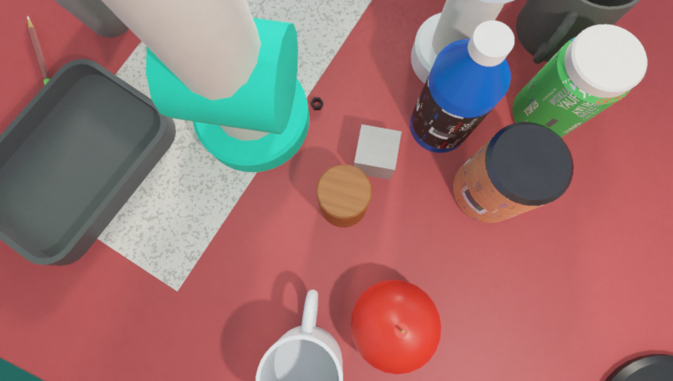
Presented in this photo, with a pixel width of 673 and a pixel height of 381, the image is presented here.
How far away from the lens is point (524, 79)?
47.7 centimetres

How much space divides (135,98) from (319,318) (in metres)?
0.324

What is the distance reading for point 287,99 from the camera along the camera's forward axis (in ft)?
1.220

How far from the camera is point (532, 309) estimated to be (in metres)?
0.422

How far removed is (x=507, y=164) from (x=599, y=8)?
189 mm

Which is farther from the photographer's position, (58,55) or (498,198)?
(58,55)

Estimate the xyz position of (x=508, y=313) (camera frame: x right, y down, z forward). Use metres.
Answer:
(0.177, 0.127, 0.421)

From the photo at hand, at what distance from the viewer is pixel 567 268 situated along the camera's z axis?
0.430 meters

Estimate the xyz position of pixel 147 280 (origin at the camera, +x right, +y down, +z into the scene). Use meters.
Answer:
(-0.199, 0.095, 0.431)

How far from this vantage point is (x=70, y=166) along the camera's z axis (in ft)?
1.494

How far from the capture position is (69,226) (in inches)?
17.35

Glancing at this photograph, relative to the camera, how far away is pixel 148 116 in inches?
18.40

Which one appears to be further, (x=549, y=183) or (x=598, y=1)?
(x=598, y=1)

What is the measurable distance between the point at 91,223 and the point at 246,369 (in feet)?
0.710

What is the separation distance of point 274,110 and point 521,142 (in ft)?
0.679

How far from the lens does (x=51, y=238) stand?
438 mm

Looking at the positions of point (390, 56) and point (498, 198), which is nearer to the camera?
point (498, 198)
